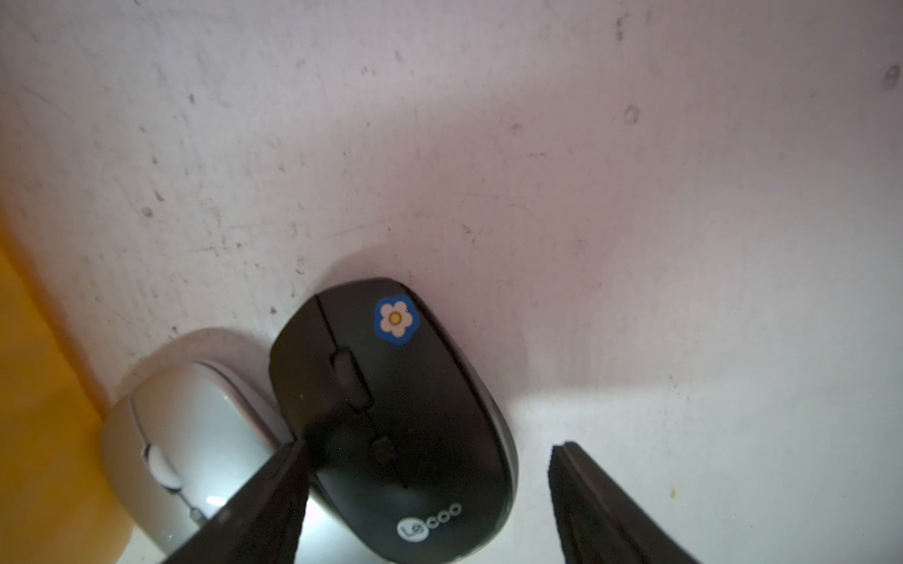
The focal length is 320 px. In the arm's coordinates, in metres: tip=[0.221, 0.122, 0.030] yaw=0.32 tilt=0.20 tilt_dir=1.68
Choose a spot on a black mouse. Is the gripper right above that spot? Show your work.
Black mouse: at (384, 398)
Going straight down, the gripper lands at: (440, 462)
Gap right in the image ≈ -0.016 m
Gap up in the image ≈ 0.022 m
Image right, in the arm's axes = (cos(yaw), sin(yaw)) = (cos(0.32), sin(0.32)) = (0.949, 0.315)
Image up, in the arm's axes = (-sin(yaw), cos(yaw)) = (-0.315, 0.949)
Move = gap right × image right + gap up × image up = -0.016 × (0.949, 0.315) + 0.022 × (-0.315, 0.949) = (-0.022, 0.016) m
Target = tip + move = (0.221, 0.122) + (-0.022, 0.016) = (0.199, 0.138) m
Distance to move = √((-0.022)² + 0.016²) = 0.027 m
Lined up (within 0.02 m)? 0.027 ≥ 0.02, so no
